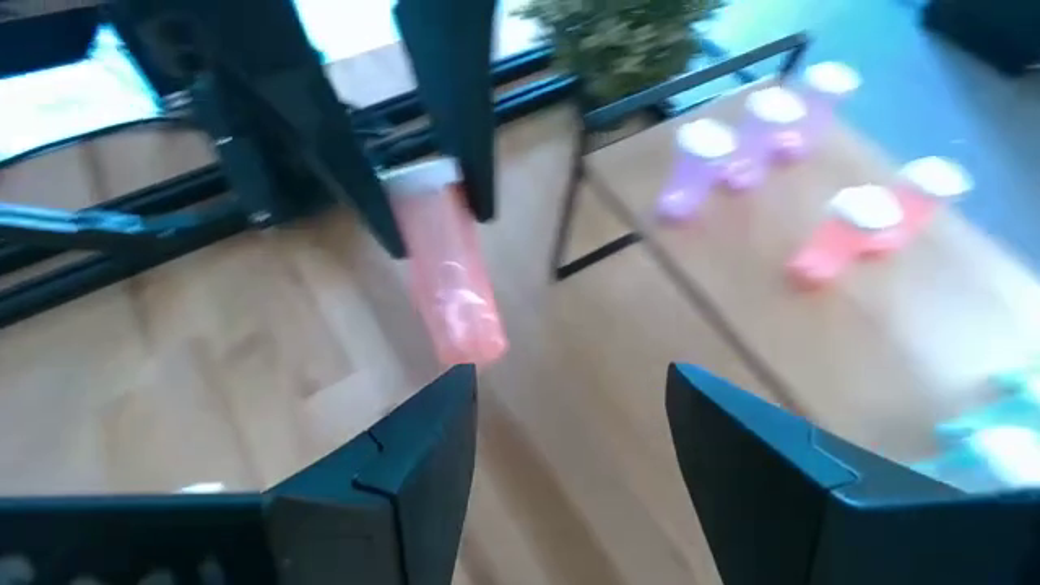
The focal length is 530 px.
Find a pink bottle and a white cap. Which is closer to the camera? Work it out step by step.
Pink bottle: pixel (452, 298), depth: about 16.1 cm
White cap: pixel (865, 205), depth: about 26.2 cm
Compare the depths: 16.1 < 26.2
Answer: pink bottle
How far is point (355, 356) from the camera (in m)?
0.424
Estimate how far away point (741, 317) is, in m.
0.294
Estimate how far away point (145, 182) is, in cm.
49.5
